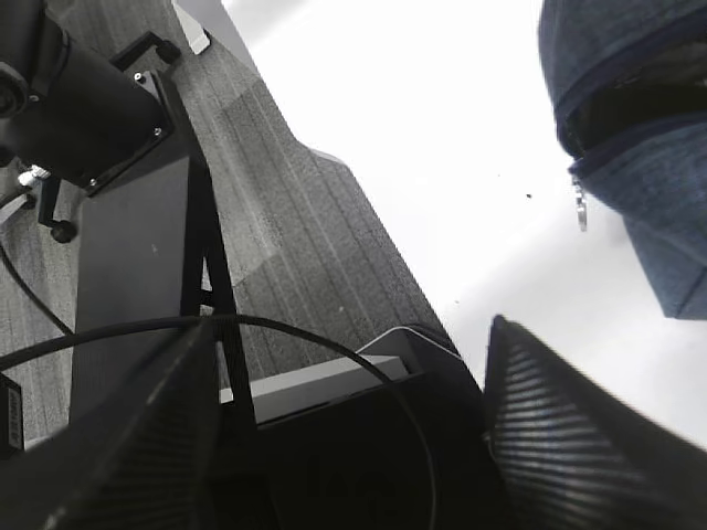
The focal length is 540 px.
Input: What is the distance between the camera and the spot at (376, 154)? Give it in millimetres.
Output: About 390 mm
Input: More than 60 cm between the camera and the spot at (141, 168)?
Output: No
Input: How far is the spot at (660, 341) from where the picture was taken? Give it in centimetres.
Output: About 26.9 cm
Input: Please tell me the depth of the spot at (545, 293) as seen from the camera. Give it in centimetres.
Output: About 30.3 cm
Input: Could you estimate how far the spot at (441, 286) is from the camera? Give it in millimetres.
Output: About 335 mm
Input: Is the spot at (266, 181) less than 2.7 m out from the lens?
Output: Yes
